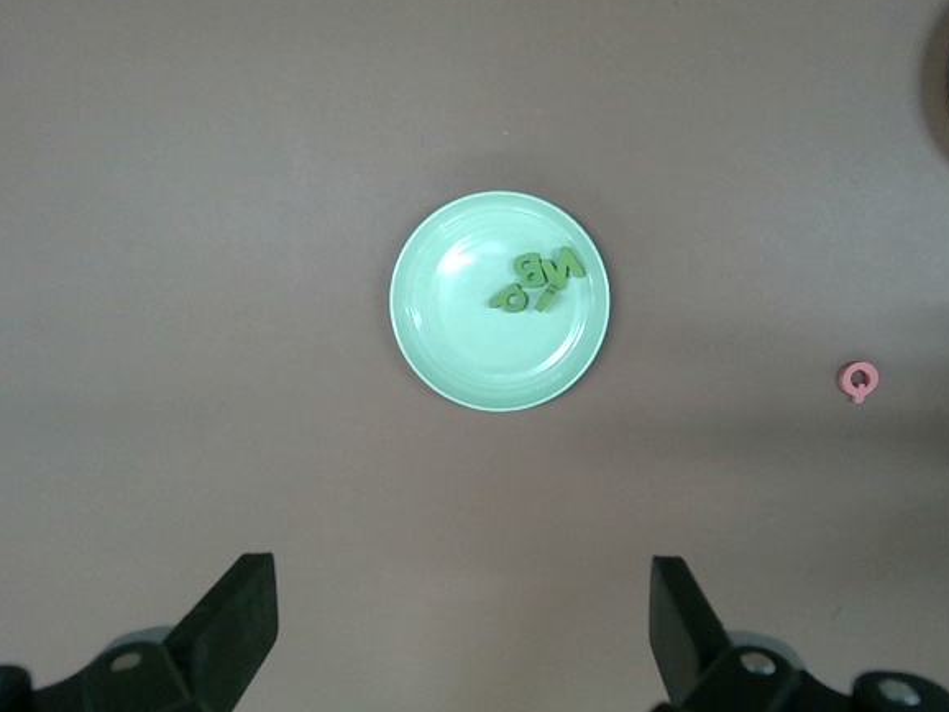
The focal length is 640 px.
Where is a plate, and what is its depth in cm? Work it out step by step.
Pixel: (491, 353)
Edge pixels: (499, 192), (499, 410)
Size in the image = 410 - 192 = 218 px
Actual size ~ 19.9 cm
Distance from the camera = focal length * actual size / size in the image = 640 * 19.9 / 218 = 58.4 cm
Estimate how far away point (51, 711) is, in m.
0.100
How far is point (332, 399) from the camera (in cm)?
62.1
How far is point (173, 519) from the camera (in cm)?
64.4
